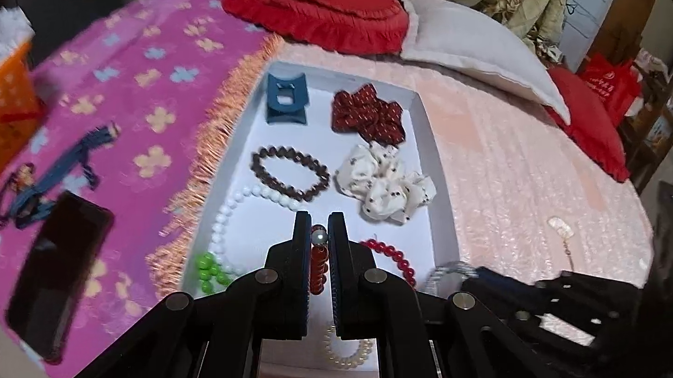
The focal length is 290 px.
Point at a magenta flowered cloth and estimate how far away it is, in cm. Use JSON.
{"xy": [148, 68], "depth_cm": 36.2}
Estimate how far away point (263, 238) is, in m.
0.228
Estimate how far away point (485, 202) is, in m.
0.307
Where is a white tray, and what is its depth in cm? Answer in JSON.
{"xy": [259, 223], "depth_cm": 23.7}
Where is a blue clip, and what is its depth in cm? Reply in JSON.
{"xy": [278, 112], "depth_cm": 31.8}
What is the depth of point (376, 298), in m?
0.071
